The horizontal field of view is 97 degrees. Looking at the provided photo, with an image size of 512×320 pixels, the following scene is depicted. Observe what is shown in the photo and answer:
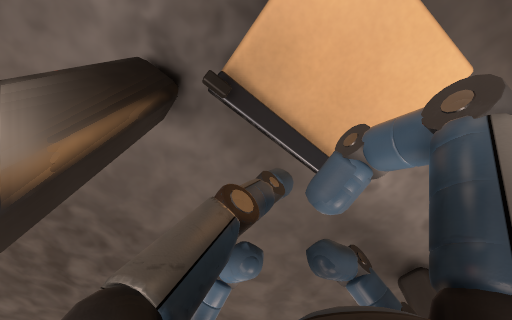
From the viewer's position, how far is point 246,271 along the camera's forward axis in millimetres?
131

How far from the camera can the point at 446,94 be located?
0.076 meters

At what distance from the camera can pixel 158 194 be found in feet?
0.934

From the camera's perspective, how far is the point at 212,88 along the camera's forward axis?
0.558 ft

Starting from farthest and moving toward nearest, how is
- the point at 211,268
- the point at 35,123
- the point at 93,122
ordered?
the point at 93,122
the point at 35,123
the point at 211,268

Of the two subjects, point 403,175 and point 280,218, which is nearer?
point 403,175

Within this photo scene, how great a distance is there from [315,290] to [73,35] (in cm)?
44.4

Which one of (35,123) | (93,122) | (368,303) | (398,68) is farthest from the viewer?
(398,68)

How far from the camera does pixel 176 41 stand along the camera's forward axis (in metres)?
0.200

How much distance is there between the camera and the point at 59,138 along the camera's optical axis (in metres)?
0.093

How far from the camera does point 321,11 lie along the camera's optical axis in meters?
0.164

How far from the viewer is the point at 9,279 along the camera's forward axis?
0.389 m

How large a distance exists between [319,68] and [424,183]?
0.190m

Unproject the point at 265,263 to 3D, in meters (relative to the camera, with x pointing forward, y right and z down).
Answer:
(0.340, 0.014, 0.155)

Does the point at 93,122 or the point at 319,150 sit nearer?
the point at 93,122

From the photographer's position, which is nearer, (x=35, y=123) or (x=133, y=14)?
(x=35, y=123)

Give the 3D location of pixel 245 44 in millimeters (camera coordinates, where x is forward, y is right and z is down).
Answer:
(177, -8, -90)

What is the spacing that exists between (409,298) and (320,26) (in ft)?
1.175

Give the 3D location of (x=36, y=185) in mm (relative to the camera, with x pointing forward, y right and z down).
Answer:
(81, -78, 9)

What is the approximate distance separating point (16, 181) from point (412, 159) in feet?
0.451

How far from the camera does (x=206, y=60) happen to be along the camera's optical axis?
0.206 meters

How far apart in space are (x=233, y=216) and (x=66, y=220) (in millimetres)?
344

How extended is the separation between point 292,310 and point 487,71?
420 mm
